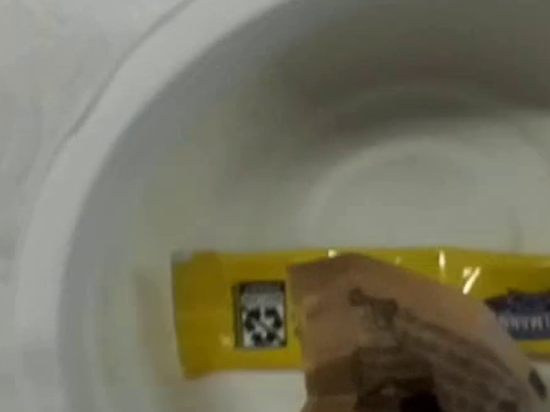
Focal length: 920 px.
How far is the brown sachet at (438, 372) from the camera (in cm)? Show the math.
Real size ~ 4.0 cm
Endpoints: (304, 367), (537, 376)
Apparent size = sqrt((537 - 304)**2 + (376 - 367)**2) = 233 px
Distance from the camera = focal length * real size / apparent size = 920 * 4.0 / 233 = 15.8 cm
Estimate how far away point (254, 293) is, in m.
0.205
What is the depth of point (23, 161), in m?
0.191
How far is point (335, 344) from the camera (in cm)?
15.8
